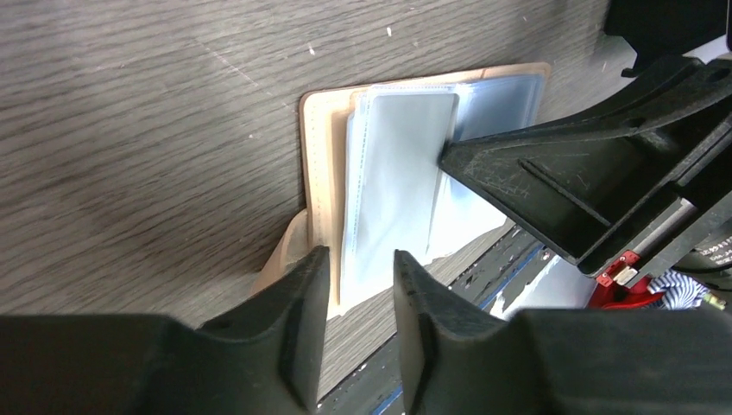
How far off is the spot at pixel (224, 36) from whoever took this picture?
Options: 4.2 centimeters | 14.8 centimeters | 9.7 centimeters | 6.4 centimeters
9.7 centimeters
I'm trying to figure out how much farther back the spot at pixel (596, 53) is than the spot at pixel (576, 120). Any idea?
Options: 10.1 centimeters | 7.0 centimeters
10.1 centimeters
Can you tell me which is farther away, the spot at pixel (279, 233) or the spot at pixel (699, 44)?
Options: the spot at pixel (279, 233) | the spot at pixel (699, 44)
the spot at pixel (699, 44)
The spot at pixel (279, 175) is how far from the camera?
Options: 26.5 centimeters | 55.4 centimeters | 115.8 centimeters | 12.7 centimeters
12.7 centimeters
